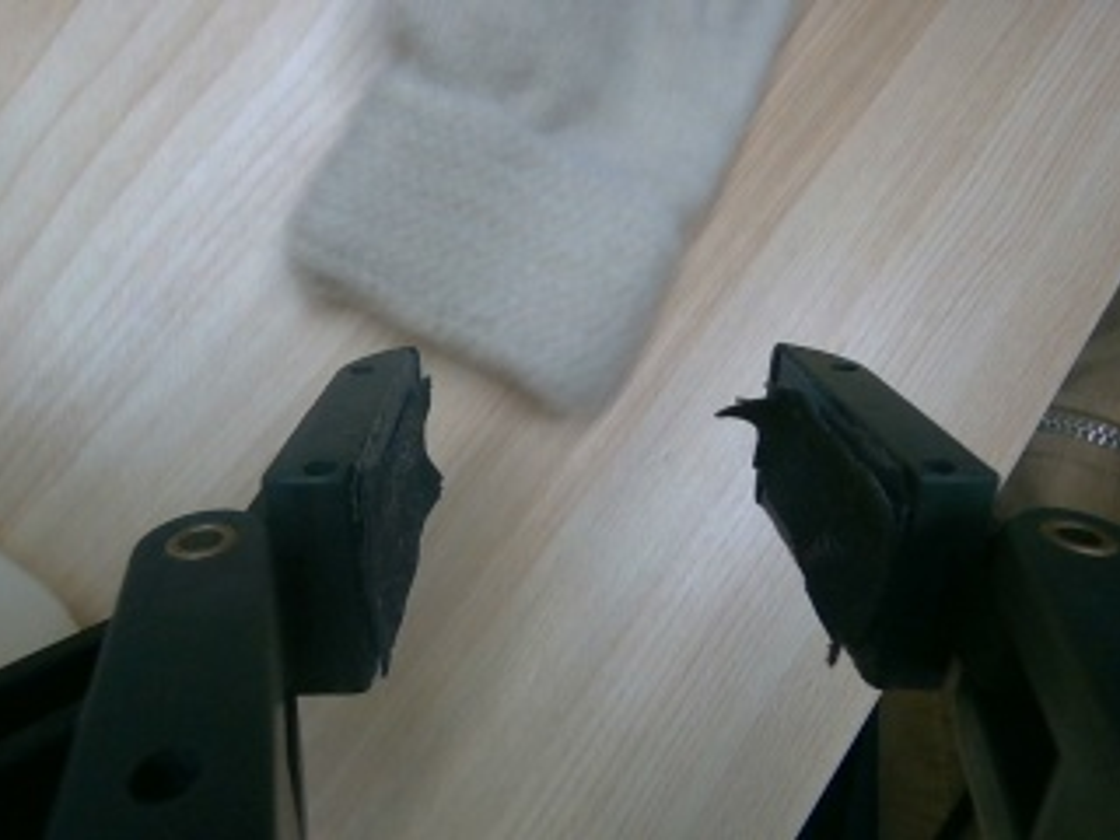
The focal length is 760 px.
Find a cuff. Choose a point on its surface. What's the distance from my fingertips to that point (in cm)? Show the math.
Where the fingertips would meet: pixel (615, 463), depth ≈ 11.2 cm
Cuff: pixel (505, 264), depth ≈ 16.1 cm
Forward = object depth − fingertip depth = 16.1 − 11.2 = 4.9 cm
Right of the fingertips ≈ -1.8 cm
Down from the fingertips ≈ -3.9 cm
Straight-line distance = √(forward² + right² + down²) = √(4.9² + (-1.8)² + (-3.9)²) = 6.5 cm
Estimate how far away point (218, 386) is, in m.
0.160
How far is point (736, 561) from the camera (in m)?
0.170
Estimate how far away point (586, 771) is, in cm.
15.8
